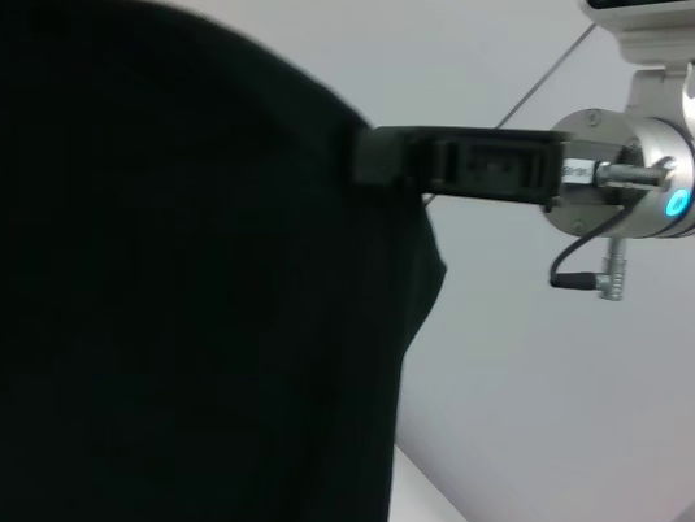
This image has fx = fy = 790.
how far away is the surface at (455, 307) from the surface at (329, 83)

27.5 centimeters.

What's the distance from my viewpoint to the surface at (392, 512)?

65.5 centimeters.

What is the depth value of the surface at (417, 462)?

82.9 centimeters.

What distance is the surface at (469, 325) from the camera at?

82.5 centimeters.

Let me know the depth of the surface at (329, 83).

85.6 centimeters.

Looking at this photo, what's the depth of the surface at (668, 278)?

78.4 centimeters.

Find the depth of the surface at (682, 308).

78.1 centimeters.

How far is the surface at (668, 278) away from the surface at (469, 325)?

19.6 centimeters.

